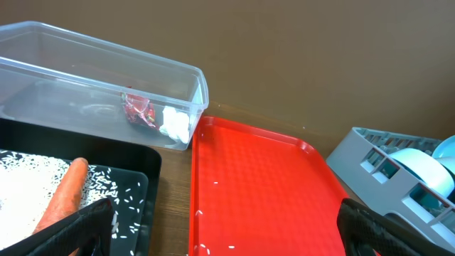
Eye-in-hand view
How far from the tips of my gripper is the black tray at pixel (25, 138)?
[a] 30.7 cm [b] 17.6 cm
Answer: a
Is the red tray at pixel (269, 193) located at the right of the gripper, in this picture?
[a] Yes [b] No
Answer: a
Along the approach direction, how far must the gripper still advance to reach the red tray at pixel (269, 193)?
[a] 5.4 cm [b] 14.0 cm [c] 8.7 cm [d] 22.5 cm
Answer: d
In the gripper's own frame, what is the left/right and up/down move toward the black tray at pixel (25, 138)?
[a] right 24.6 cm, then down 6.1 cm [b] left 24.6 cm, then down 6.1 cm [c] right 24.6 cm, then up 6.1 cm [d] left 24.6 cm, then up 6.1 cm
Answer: b
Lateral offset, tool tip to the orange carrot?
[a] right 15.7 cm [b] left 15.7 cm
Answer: b
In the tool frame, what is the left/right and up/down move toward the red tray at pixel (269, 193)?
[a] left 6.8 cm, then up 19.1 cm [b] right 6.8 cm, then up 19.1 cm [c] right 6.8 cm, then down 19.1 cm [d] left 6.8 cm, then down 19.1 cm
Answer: c
